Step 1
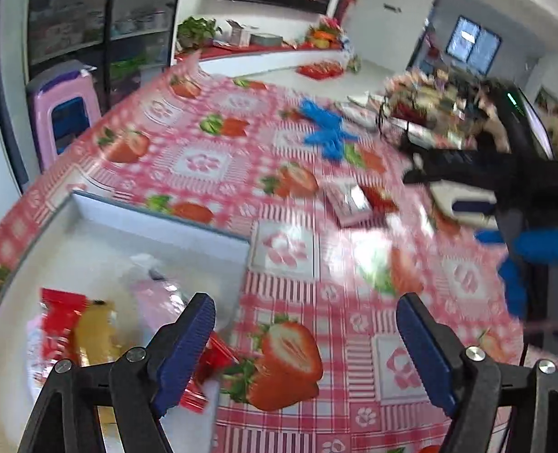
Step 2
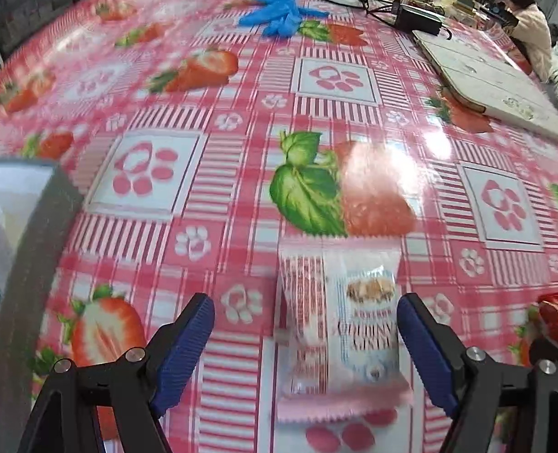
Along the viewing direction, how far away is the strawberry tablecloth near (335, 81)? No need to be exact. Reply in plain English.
About 21 cm.
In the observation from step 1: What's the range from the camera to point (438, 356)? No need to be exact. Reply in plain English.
Point (438, 356) sits about 7 cm away.
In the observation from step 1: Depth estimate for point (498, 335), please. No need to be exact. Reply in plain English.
Close to 26 cm.
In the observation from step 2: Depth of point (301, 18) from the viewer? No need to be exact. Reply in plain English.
I'd estimate 29 cm.
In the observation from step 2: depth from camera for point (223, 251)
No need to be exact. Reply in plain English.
14 cm from the camera.
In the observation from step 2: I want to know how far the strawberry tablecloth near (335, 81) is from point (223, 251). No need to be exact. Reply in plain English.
Best guess: 17 cm.
